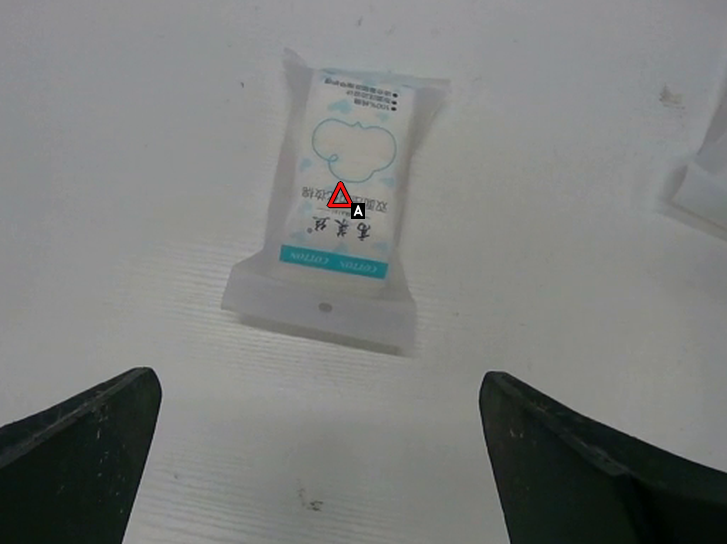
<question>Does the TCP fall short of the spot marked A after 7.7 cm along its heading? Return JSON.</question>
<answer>{"result": true}</answer>
